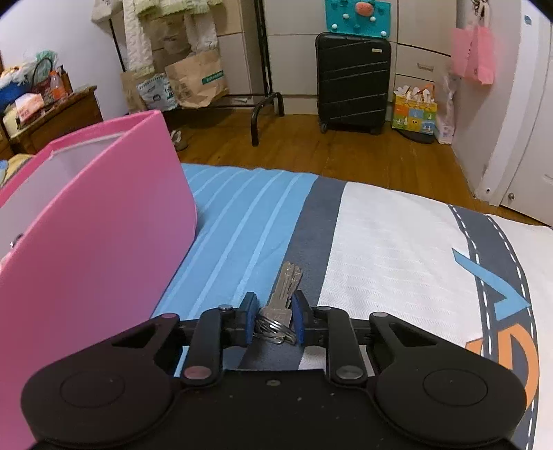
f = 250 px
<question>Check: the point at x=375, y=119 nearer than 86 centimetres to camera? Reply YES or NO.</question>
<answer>NO</answer>
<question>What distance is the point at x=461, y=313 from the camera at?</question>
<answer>Approximately 14.3 centimetres.</answer>
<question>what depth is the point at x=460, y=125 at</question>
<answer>It's roughly 98.4 centimetres from the lens.</answer>
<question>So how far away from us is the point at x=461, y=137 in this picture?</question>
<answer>The depth is 100.1 centimetres.</answer>
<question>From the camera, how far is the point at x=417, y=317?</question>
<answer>14.5 centimetres.</answer>
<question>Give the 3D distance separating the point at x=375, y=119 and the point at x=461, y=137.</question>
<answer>Somewhere around 48.0 centimetres.</answer>
